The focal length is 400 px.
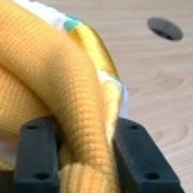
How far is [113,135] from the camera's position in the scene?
0.325ft

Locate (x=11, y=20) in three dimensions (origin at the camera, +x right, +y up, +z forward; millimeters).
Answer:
(-26, 23, 119)

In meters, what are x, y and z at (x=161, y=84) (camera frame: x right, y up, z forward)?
(0.067, 0.012, 0.440)

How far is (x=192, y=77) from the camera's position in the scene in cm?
47.0

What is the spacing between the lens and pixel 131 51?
46.6cm

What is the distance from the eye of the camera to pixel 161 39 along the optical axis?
510 millimetres

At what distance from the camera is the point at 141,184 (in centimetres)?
7.8

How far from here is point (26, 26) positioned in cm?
11.9

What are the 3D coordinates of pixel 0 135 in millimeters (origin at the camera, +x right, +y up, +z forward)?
(-30, -12, 121)

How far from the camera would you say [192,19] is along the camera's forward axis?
574 mm

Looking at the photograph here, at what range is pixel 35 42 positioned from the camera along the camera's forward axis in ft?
0.38

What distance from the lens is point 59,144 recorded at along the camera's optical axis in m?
0.10

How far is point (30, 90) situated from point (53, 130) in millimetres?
25

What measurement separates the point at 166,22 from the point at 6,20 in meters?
0.45
